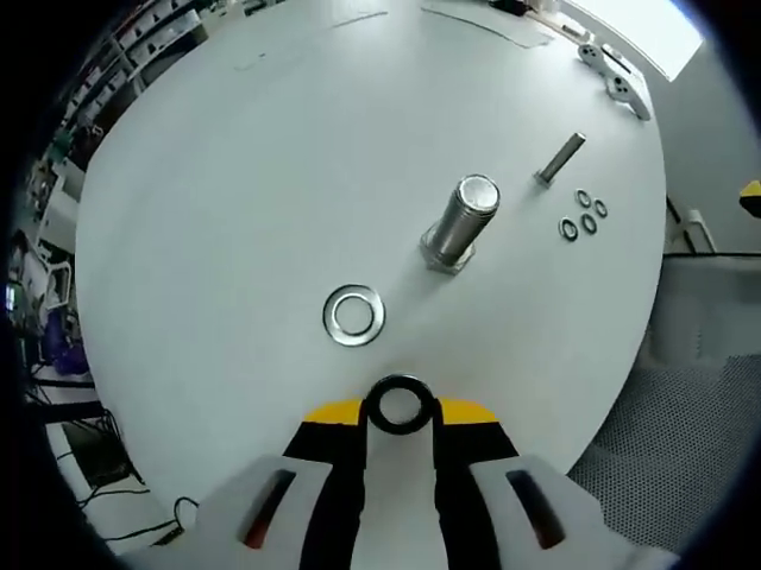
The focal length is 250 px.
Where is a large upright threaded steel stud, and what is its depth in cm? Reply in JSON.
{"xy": [461, 222], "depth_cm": 9.7}
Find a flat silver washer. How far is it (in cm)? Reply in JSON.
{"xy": [353, 316], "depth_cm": 14.5}
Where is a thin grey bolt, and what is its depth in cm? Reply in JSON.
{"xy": [557, 159], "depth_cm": 13.8}
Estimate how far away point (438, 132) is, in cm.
17.3
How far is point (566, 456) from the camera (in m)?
0.128
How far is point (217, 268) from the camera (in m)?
0.149
